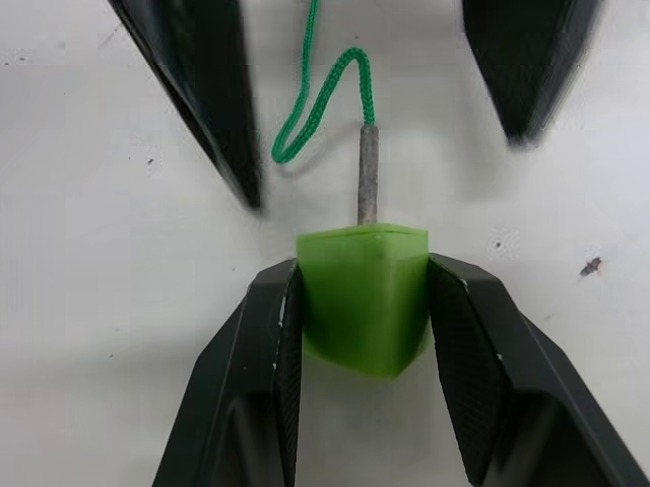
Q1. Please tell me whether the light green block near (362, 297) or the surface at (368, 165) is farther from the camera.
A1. The surface at (368, 165) is further.

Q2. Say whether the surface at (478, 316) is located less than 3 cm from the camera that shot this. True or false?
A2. false

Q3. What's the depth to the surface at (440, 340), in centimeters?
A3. Looks like 8.4 cm.

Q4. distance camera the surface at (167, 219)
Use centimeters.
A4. I'd say 10.3 cm.

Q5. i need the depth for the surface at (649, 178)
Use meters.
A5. About 0.109 m.

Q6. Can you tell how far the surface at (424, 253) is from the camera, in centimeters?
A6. The camera is 9.2 cm from the surface at (424, 253).

